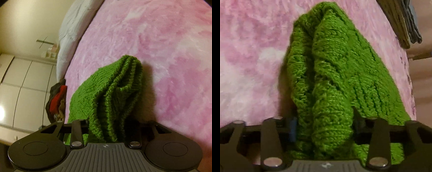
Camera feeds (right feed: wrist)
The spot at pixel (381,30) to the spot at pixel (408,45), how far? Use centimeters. around 26.3 centimeters
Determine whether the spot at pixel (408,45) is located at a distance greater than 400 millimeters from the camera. yes
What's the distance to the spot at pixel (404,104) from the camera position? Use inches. around 20.8 inches
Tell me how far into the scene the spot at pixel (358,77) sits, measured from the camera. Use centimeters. around 15.6 centimeters
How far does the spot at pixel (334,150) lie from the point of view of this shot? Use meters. around 0.107 meters
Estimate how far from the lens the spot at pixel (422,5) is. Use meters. around 1.211 meters
